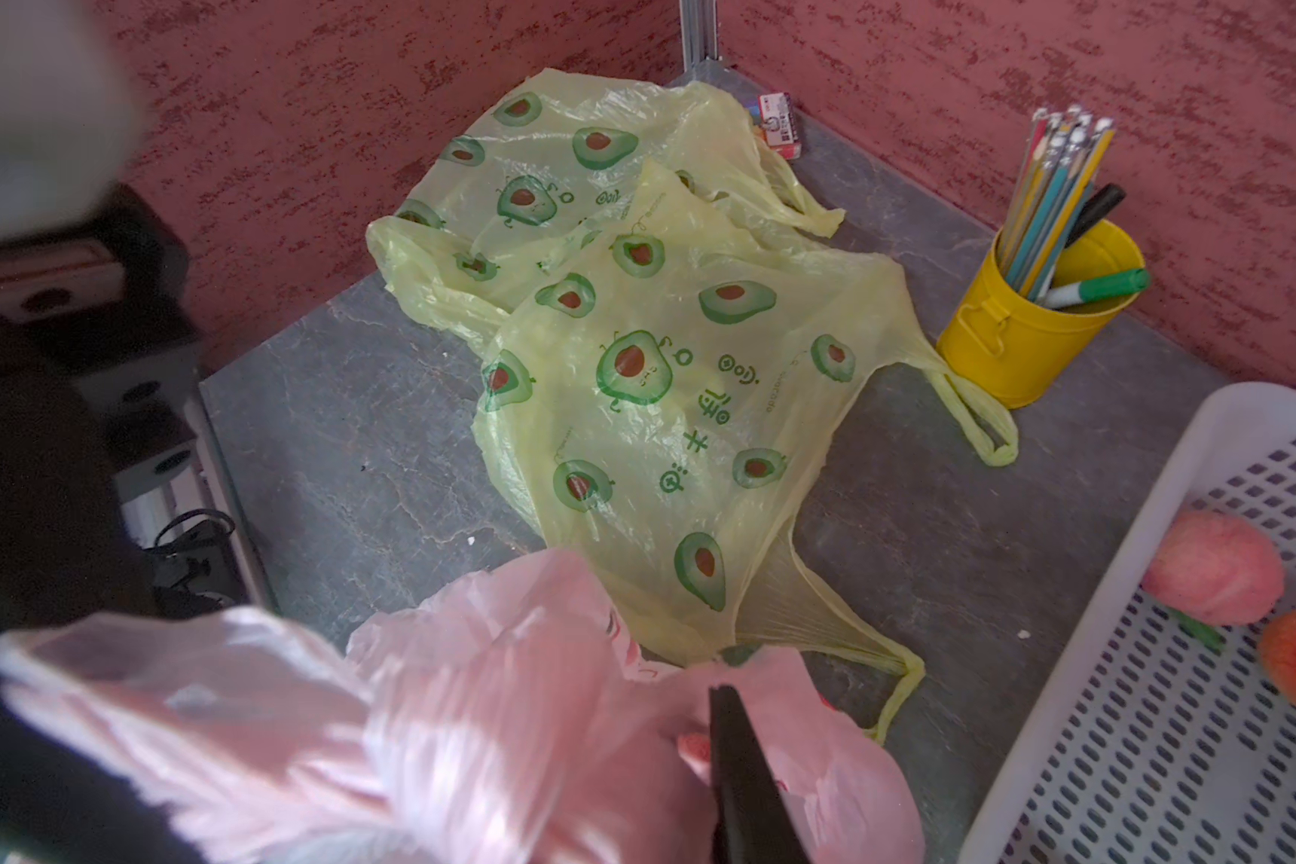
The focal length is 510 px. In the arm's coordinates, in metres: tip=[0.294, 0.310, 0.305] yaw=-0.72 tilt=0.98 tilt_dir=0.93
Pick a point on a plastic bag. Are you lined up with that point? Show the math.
Plastic bag: at (692, 343)
Spot straight below the gripper: (678, 722)
Offset right in the image ≈ -0.016 m, after correcting for the viewing angle (in raw pixels, the point is right of the landing spot)
Offset up in the image ≈ 0.273 m
Image right, in the arm's axes = (cos(yaw), sin(yaw)) = (cos(-0.72), sin(-0.72)) = (0.752, -0.659)
Image up, in the arm's axes = (-sin(yaw), cos(yaw)) = (0.659, 0.752)
Move = offset right × image right + offset up × image up = -0.016 × (0.752, -0.659) + 0.273 × (0.659, 0.752) = (0.168, 0.216) m
New position = tip + move = (0.294, 0.310) + (0.168, 0.216) = (0.462, 0.526) m
Distance to move = √(0.168² + 0.216²) = 0.274 m
Lined up (within 0.02 m)? 0.274 ≥ 0.02, so no
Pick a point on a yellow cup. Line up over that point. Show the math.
Yellow cup: at (1008, 343)
Spot straight below the gripper: (678, 722)
Offset right in the image ≈ 0.216 m
Offset up in the image ≈ 0.233 m
Image right, in the arm's axes = (cos(yaw), sin(yaw)) = (cos(-0.72), sin(-0.72)) = (0.752, -0.659)
Image up, in the arm's axes = (-sin(yaw), cos(yaw)) = (0.659, 0.752)
Move = offset right × image right + offset up × image up = 0.216 × (0.752, -0.659) + 0.233 × (0.659, 0.752) = (0.316, 0.033) m
New position = tip + move = (0.294, 0.310) + (0.316, 0.033) = (0.610, 0.343) m
Distance to move = √(0.316² + 0.033²) = 0.318 m
Already lined up (within 0.02 m)? 0.318 ≥ 0.02, so no
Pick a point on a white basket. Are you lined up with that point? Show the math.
White basket: at (1163, 786)
Spot straight below the gripper: (678, 722)
Offset right in the image ≈ 0.264 m
Offset up in the image ≈ -0.021 m
Image right, in the arm's axes = (cos(yaw), sin(yaw)) = (cos(-0.72), sin(-0.72)) = (0.752, -0.659)
Image up, in the arm's axes = (-sin(yaw), cos(yaw)) = (0.659, 0.752)
Move = offset right × image right + offset up × image up = 0.264 × (0.752, -0.659) + (-0.021) × (0.659, 0.752) = (0.185, -0.190) m
New position = tip + move = (0.294, 0.310) + (0.185, -0.190) = (0.479, 0.120) m
Distance to move = √(0.185² + (-0.190)²) = 0.265 m
Lined up (within 0.02 m)? 0.265 ≥ 0.02, so no
